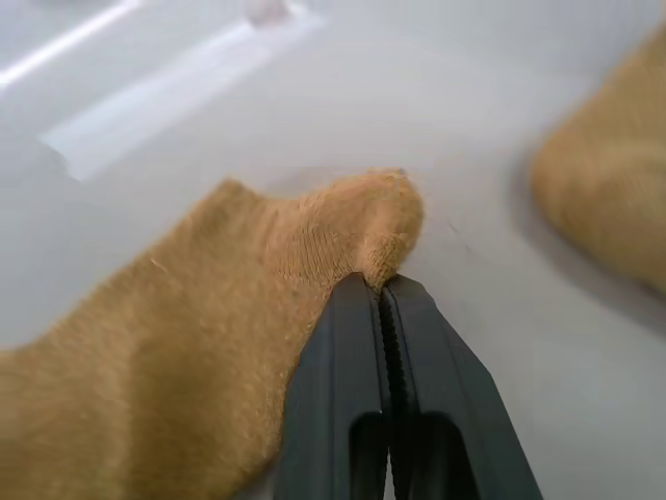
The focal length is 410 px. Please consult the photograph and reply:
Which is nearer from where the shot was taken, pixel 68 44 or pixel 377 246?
pixel 377 246

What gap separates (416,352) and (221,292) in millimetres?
65

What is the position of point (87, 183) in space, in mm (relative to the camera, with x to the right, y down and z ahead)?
(-106, -30, 178)

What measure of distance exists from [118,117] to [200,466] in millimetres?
191

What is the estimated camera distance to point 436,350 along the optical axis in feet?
0.220

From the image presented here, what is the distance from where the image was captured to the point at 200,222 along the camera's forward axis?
13.1 cm

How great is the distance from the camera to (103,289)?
11.9cm

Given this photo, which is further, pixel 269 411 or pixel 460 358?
pixel 269 411

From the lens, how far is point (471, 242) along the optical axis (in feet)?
0.396

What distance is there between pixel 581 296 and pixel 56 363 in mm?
140

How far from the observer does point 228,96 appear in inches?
8.22

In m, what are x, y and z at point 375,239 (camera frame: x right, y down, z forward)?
(0.010, -0.003, 0.095)

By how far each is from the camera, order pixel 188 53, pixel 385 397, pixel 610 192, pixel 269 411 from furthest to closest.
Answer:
pixel 188 53
pixel 610 192
pixel 269 411
pixel 385 397

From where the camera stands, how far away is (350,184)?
0.347 feet

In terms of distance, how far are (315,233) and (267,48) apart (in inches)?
7.02

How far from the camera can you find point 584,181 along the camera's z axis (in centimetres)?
11.5

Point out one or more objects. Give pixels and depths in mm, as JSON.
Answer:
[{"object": "sock", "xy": [207, 344], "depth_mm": 104}]

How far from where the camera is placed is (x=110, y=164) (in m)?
0.186
